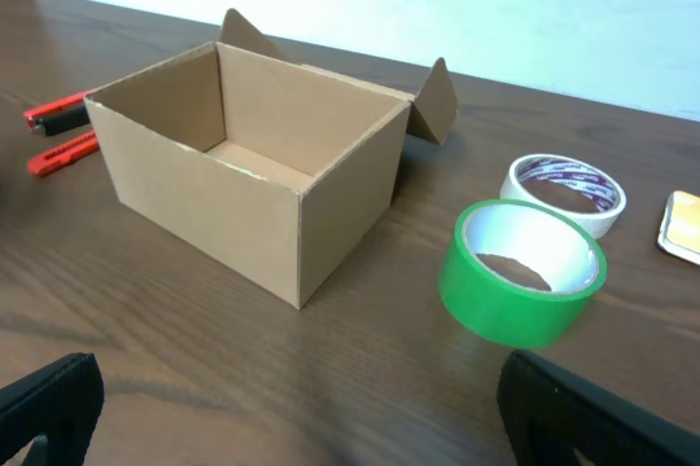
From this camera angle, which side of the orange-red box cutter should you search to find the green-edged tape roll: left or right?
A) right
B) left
A
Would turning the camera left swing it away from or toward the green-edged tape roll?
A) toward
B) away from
B
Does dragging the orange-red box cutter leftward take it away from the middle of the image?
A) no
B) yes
B
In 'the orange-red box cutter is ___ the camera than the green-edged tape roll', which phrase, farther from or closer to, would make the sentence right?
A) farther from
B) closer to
A
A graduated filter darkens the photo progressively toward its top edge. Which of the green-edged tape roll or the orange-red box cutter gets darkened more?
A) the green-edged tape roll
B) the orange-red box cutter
B
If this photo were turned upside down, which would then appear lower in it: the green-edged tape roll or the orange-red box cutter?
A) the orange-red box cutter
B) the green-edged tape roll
A
